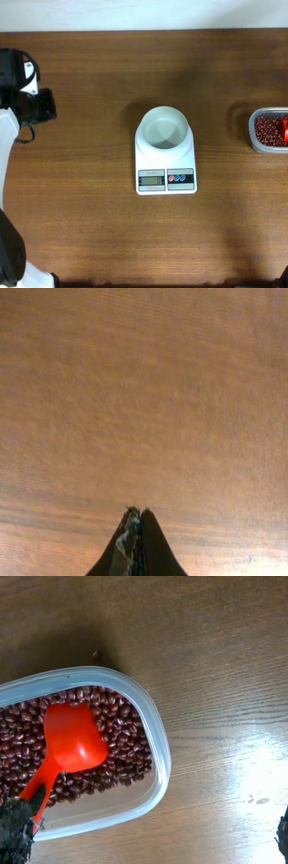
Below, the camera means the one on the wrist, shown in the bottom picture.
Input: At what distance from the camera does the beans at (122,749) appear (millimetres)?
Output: 207mm, roughly.
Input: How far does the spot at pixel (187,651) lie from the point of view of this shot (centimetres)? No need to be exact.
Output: Somewhere near 22cm.
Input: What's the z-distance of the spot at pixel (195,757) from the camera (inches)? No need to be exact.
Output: I'd estimate 10in.
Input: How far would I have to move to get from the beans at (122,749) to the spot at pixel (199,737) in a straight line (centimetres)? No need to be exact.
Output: They're about 8cm apart.
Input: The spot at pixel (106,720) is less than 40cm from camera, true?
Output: yes
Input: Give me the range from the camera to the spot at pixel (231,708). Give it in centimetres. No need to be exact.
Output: It's about 24cm away.
